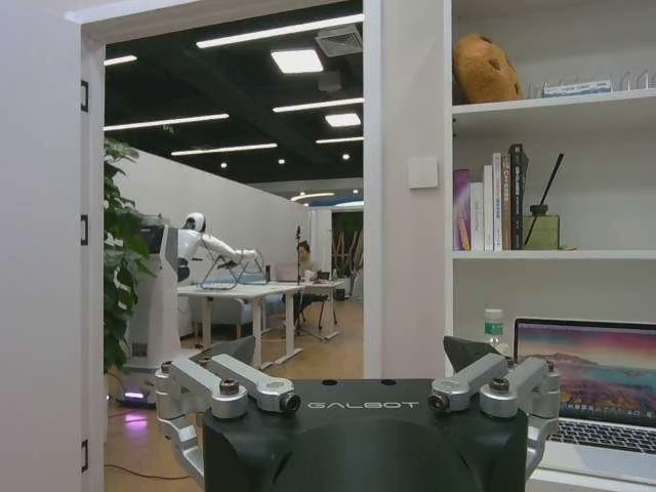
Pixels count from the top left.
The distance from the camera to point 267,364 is 3.81 m.
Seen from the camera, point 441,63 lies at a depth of 1.19 m.
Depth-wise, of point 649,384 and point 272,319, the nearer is point 649,384.
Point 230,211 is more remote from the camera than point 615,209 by 4.63 m.
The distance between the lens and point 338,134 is 6.82 m.
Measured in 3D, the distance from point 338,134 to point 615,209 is 6.08 m.
